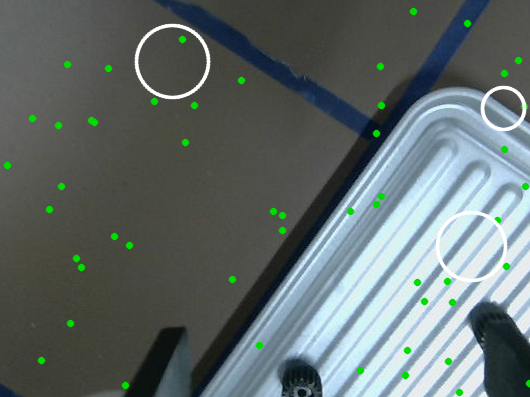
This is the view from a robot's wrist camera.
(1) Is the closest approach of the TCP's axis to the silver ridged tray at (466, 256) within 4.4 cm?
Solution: No
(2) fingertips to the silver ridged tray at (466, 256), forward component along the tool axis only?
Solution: 9.8 cm
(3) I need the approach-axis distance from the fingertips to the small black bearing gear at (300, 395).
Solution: 9.8 cm
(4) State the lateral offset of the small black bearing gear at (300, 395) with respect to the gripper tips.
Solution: 1.0 cm left
